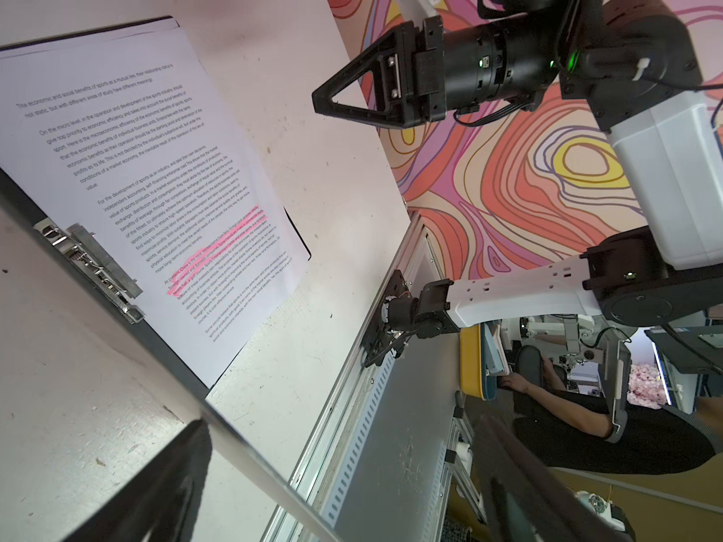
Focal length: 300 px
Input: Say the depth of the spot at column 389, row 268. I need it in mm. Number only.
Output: 663
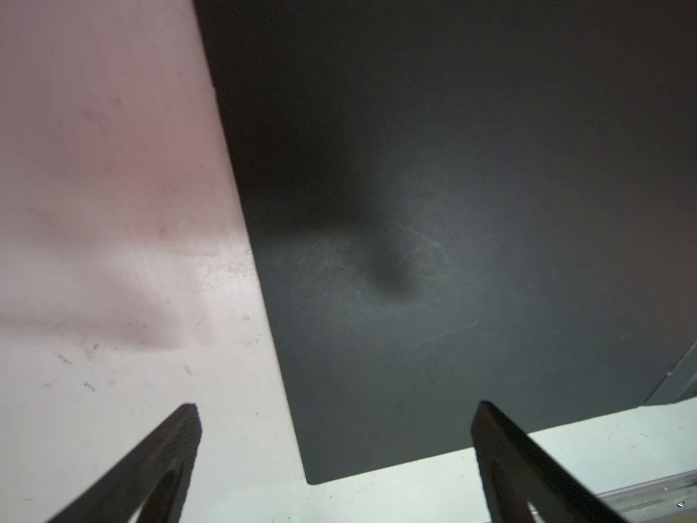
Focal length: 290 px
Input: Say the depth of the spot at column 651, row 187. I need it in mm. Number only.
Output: 113
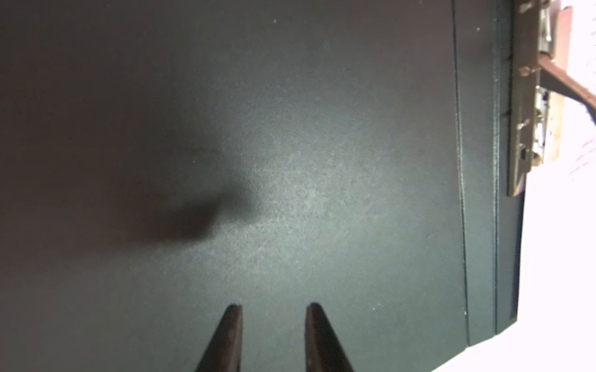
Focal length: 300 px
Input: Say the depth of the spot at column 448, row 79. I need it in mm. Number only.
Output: 131
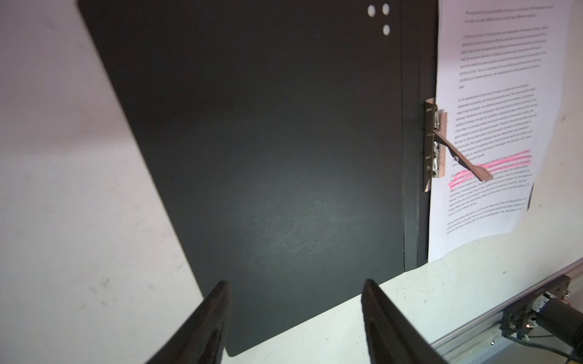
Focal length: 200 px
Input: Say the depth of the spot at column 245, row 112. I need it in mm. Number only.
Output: 165
